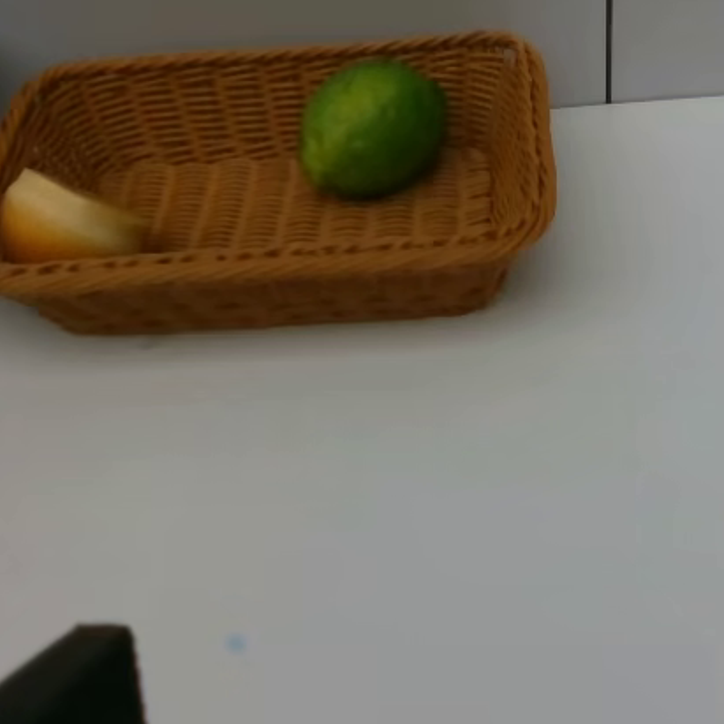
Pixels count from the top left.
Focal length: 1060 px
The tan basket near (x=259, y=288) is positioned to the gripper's left.
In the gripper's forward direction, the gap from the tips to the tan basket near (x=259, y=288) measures 39.3cm.
